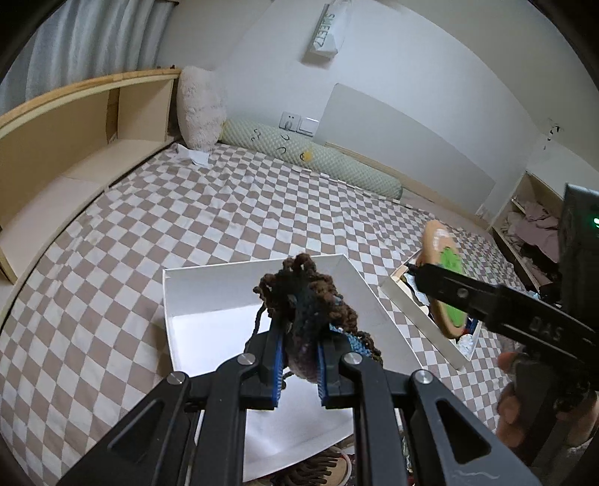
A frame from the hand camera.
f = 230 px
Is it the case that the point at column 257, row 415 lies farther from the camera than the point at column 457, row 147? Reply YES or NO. NO.
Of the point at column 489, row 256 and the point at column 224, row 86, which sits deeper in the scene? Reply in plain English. When the point at column 489, row 256 and the point at column 224, row 86 are compared by camera distance, the farther is the point at column 489, row 256.
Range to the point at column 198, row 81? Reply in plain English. The depth of the point at column 198, row 81 is 54.8 centimetres.
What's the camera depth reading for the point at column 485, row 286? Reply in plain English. The camera sees the point at column 485, row 286 at a depth of 8.6 centimetres.
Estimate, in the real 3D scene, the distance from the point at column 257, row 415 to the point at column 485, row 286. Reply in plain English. distance from the point at column 257, row 415 to the point at column 485, row 286 is roughly 31.3 centimetres
